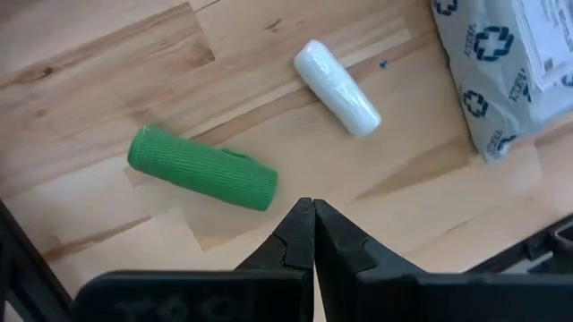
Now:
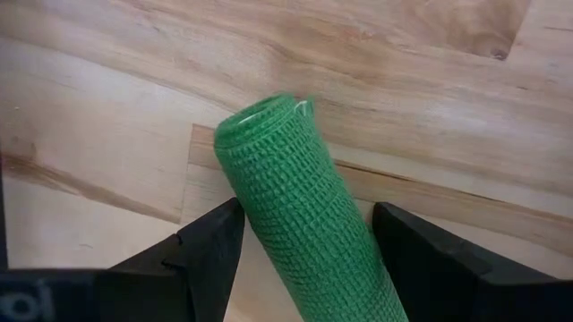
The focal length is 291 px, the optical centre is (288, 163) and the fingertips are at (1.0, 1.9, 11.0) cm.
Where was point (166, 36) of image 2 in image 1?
[85, 141]
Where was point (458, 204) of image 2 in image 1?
[253, 116]
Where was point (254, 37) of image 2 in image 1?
[121, 116]
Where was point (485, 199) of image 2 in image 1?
[257, 107]
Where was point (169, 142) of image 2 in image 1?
[118, 185]
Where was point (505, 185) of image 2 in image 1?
[258, 98]
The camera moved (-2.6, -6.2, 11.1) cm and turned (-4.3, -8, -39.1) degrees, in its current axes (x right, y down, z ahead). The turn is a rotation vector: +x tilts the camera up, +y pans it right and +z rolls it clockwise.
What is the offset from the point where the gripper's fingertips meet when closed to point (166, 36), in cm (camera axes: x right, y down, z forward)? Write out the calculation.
In image 1: (85, 141)
Lens distortion: small
Corrected for the turn = (85, 141) rotated by (4.3, 8, 39.1) degrees = (195, 18)
Disparity in x = 195 - 166 = 29 px
Pixels from centre = 195 - 288 = -93 px
Depth = (focal length * move right - pixels from centre * move ahead) / disparity = (291 * (-2.6) - (-93) * 11.1) / 29 = (-756.6 - (-1032.3)) / 29 = 275.7 / 29 = 9.5 cm
Right of the camera = (x - centre x) * depth / focal length = (166 - 288) * 9.5 / 291 = -4.0 cm
Down from the camera = (y - centre y) * depth / focal length = (36 - 163) * 9.5 / 291 = -4.1 cm
Offset = (right, down, depth) - fingertips = (-4.0, -4.1, 9.5) - (1.0, 1.9, 11.0) = (-5.0, -6.0, -1.5) cm
Between the fingers? no
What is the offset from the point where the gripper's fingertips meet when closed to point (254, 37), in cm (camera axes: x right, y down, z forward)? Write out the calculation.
In image 1: (121, 116)
Lens distortion: small, but there's too little parallax to triangulate reliably
Estimated depth ≈ 9.2 cm
Right of the camera = (x - centre x) * depth / focal length = (254 - 288) * 9.2 / 291 = -1.1 cm
Down from the camera = (y - centre y) * depth / focal length = (37 - 163) * 9.2 / 291 = -4.0 cm
Offset = (right, down, depth) - fingertips = (-1.1, -4.0, 9.2) - (1.0, 1.9, 11.0) = (-2.1, -5.9, -1.8) cm
Between the fingers? no
